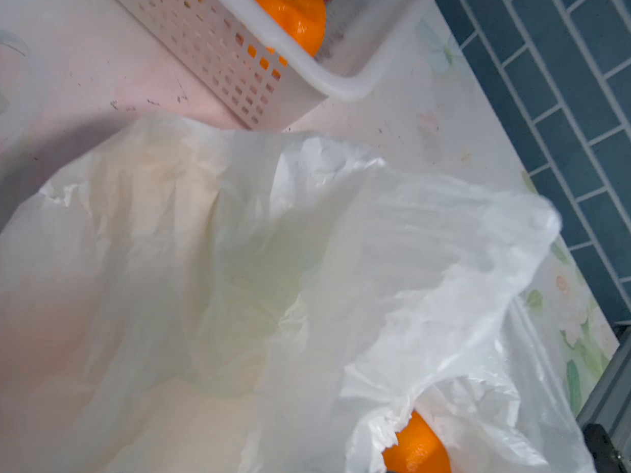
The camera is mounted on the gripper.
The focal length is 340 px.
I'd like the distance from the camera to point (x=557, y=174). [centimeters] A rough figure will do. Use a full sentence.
The camera is separated from point (x=557, y=174) by 60 centimeters.

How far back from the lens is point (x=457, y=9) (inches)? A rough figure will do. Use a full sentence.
Relative to the camera, point (x=457, y=9) sits at a depth of 24 inches.

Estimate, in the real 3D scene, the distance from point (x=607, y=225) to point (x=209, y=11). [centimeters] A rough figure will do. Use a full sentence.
Point (x=209, y=11) lies at a distance from point (x=607, y=225) of about 60 centimeters.

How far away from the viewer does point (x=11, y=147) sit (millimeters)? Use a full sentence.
The distance between the lens and point (x=11, y=147) is 202 millimeters.

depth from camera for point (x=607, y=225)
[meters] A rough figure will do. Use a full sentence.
Seen from the camera, point (x=607, y=225) lies at a depth of 0.58 meters.

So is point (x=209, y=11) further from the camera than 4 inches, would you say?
Yep

